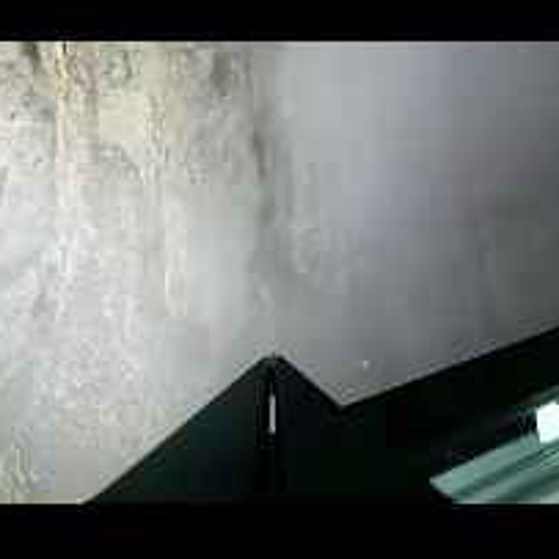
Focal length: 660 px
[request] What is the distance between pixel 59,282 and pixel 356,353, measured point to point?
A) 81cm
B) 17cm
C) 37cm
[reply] B
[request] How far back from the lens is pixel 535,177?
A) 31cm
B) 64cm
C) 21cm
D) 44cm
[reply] D
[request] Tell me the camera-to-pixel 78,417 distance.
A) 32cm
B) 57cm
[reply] A
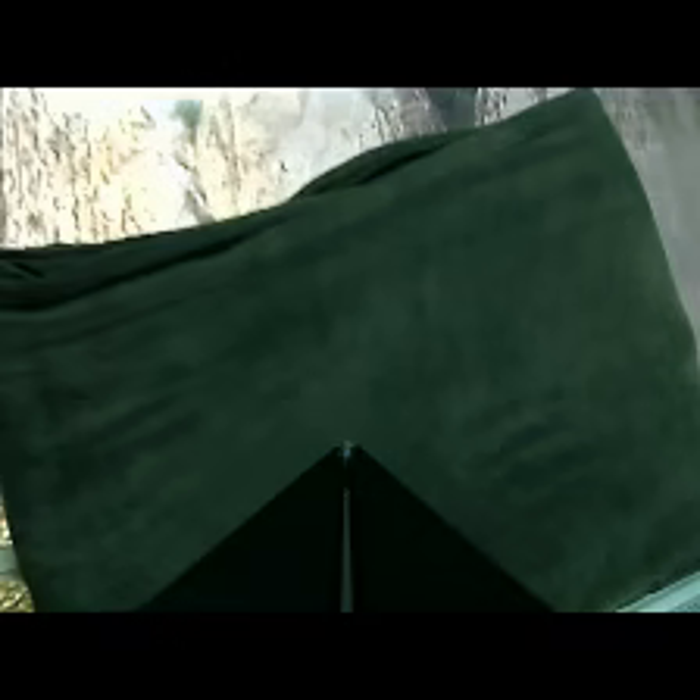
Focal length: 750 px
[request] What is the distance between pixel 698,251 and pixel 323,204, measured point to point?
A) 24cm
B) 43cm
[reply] A
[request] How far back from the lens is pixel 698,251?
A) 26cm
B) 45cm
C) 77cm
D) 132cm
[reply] B
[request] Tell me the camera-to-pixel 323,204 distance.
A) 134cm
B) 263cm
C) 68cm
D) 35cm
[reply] D
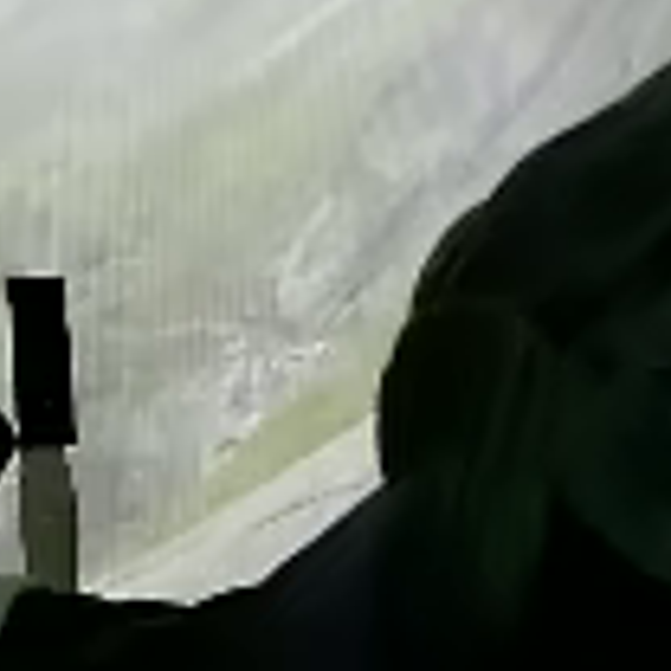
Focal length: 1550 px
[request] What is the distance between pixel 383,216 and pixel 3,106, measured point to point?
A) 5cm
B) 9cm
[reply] B
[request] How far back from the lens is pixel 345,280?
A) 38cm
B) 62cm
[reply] A
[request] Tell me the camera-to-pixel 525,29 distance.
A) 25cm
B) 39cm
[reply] B
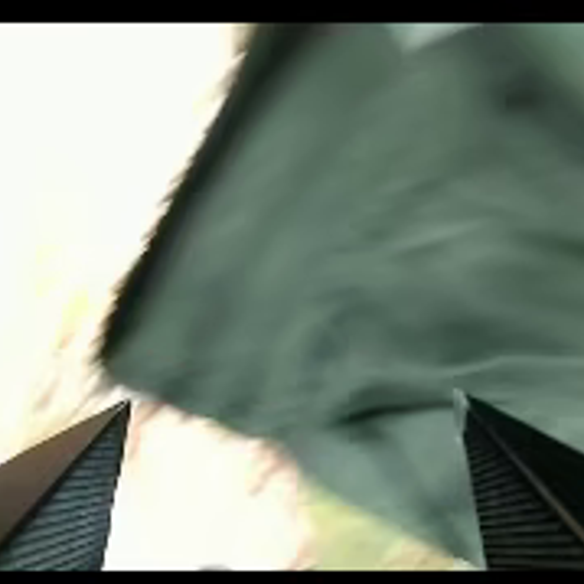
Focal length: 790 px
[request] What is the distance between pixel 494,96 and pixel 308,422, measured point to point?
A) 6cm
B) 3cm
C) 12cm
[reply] C
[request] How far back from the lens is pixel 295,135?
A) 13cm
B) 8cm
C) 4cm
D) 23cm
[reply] D
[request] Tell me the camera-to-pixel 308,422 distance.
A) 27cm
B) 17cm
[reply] A
